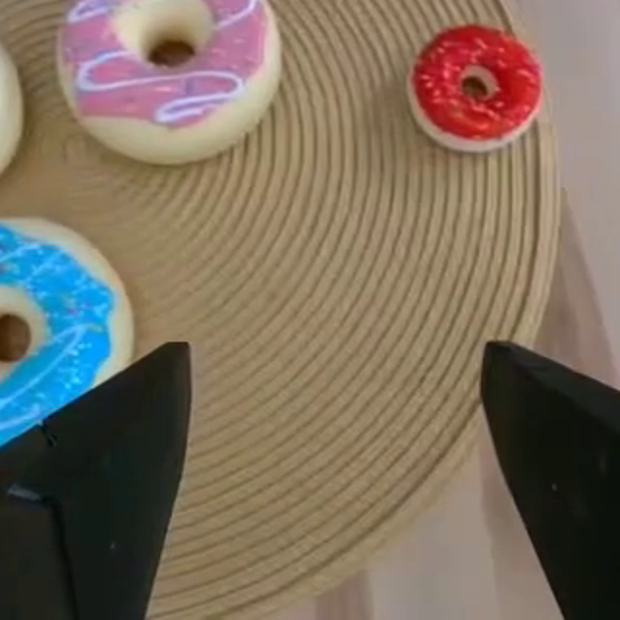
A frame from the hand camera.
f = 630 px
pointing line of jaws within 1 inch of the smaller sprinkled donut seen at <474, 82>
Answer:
no
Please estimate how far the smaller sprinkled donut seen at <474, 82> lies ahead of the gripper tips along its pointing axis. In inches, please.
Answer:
5.7 inches
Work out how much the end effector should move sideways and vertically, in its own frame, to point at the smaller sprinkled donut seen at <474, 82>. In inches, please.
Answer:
right by 2.2 inches and up by 1.5 inches
